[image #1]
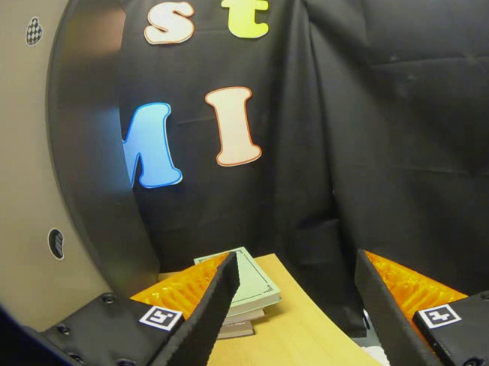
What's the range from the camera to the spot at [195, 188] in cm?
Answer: Close to 72.9 cm.
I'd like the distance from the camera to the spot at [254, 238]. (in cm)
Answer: 83.5 cm.
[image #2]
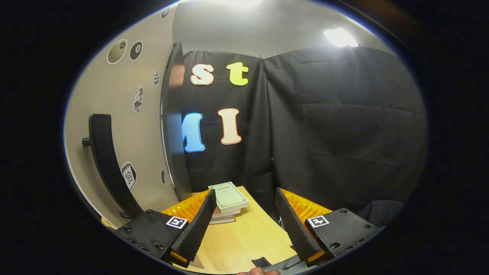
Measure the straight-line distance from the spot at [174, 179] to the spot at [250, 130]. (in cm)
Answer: That's roughly 74.7 cm.
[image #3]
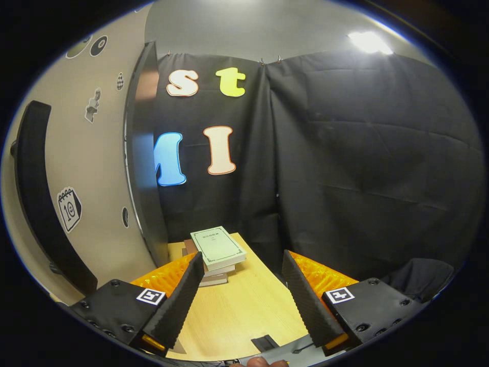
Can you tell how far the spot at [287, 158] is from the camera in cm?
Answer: Around 87.0 cm.
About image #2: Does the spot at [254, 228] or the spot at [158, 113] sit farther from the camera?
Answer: The spot at [254, 228] is more distant.
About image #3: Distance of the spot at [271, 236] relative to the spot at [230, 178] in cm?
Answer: 49.5 cm
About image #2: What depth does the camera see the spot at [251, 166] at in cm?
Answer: 101.1 cm or so.
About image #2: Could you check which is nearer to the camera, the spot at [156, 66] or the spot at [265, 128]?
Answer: The spot at [156, 66] is closer.
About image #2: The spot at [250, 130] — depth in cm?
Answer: That's 99.5 cm.
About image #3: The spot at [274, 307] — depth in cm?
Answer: Maybe 37.8 cm.
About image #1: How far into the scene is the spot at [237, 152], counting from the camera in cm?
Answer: That's 74.6 cm.
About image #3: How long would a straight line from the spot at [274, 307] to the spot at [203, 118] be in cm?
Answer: approx 103.9 cm
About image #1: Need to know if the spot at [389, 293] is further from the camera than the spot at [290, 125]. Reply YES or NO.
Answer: NO
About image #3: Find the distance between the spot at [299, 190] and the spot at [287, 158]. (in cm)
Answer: approx 21.1 cm
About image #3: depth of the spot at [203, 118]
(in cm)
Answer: About 83.8 cm from the camera.
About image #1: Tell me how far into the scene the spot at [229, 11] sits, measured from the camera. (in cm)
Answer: The depth is 64.3 cm.
